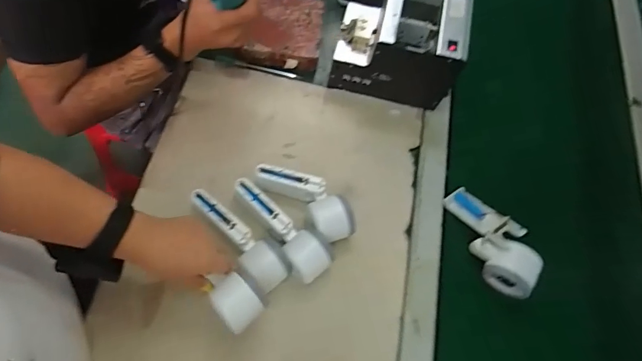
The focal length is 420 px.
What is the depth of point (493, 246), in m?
0.564
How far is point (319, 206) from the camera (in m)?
0.596
